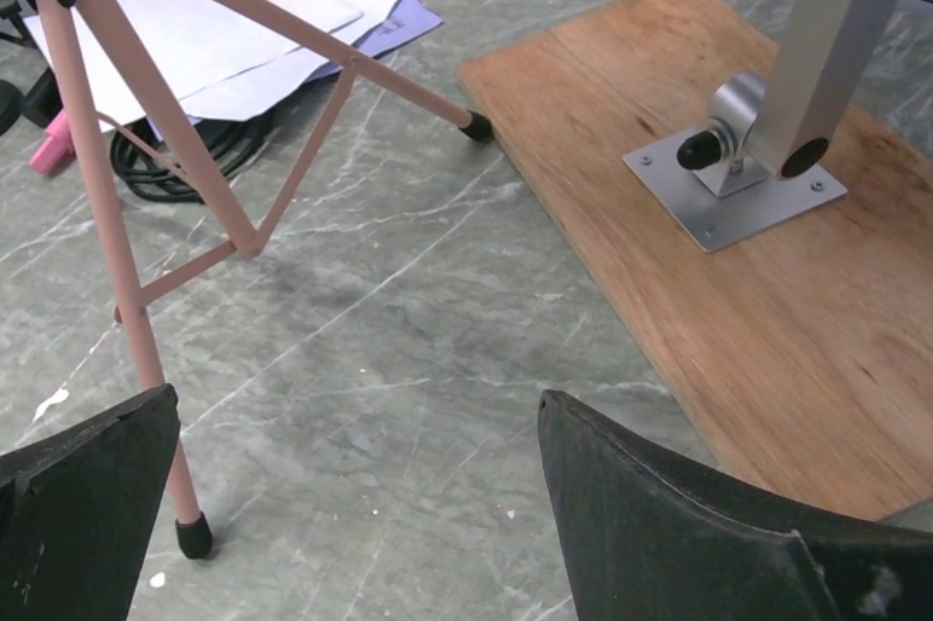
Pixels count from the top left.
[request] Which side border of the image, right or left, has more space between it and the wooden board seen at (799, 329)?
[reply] Left.
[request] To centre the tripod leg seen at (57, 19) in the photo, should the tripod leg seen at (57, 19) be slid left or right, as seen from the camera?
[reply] Right.
